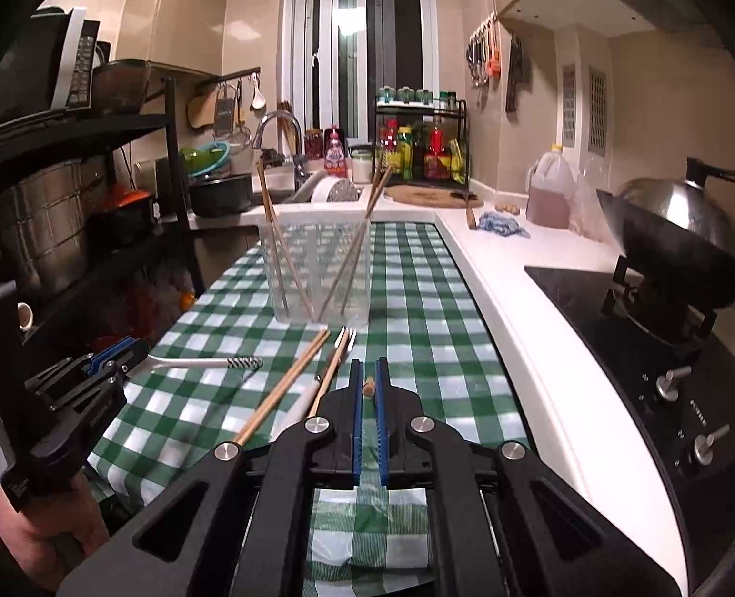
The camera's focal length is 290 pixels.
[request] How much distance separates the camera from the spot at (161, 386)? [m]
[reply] 0.294 m
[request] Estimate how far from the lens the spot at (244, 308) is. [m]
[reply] 0.455 m
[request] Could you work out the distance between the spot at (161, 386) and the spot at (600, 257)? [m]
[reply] 0.887 m
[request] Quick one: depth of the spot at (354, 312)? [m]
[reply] 0.411 m
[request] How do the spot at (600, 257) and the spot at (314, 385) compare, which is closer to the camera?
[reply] the spot at (314, 385)
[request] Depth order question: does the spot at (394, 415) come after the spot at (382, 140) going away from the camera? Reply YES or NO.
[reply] NO
